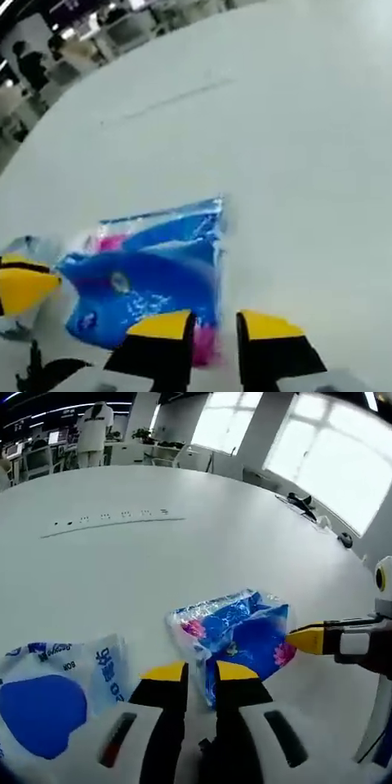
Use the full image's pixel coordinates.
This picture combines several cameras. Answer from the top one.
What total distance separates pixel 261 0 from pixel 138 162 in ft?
9.661

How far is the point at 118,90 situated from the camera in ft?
1.698

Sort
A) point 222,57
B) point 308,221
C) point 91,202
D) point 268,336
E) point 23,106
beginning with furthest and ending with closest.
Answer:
point 23,106 → point 222,57 → point 91,202 → point 308,221 → point 268,336

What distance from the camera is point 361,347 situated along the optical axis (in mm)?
89

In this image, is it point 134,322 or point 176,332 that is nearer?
point 176,332

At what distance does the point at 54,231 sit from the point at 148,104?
230 millimetres

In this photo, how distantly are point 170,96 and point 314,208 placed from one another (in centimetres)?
28.2

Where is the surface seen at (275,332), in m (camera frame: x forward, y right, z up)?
(0.084, 0.030, -0.052)

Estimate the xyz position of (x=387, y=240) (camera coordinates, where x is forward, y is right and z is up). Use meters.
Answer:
(0.115, 0.110, -0.026)

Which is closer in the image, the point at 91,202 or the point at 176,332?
the point at 176,332

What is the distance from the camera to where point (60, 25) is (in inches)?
97.67

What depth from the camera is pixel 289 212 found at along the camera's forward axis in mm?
158

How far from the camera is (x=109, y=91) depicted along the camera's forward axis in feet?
1.780

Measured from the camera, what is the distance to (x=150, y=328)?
0.274 feet

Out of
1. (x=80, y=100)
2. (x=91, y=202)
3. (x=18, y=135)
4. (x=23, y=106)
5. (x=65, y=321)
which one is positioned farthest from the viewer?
(x=18, y=135)

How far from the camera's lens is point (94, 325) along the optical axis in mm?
158

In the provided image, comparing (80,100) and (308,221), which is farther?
(80,100)

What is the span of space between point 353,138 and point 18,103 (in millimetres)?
4216

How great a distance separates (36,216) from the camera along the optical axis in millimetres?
318

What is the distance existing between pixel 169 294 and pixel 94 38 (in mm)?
3021

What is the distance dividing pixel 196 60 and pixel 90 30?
3.192 m

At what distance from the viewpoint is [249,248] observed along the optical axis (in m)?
0.155

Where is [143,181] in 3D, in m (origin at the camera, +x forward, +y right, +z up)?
(0.249, -0.052, 0.015)
